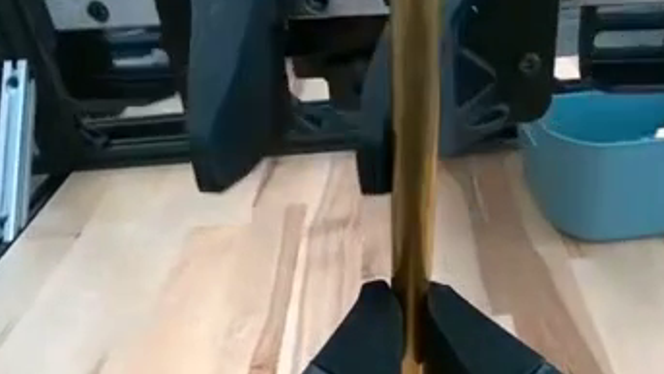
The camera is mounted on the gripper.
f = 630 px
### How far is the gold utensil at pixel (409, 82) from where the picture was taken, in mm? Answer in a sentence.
Measured from the camera, the gold utensil at pixel (409, 82) is 83 millimeters away.

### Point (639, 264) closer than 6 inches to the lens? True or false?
False

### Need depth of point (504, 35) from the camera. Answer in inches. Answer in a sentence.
Relative to the camera, point (504, 35) sits at a depth of 5.6 inches.

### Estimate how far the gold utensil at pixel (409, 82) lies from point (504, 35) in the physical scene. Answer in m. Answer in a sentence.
As the crow flies, point (504, 35) to the gold utensil at pixel (409, 82) is 0.068 meters.

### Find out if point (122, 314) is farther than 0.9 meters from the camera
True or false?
False

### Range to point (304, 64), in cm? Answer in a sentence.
In camera coordinates, point (304, 64) has a depth of 18.1 centimeters.

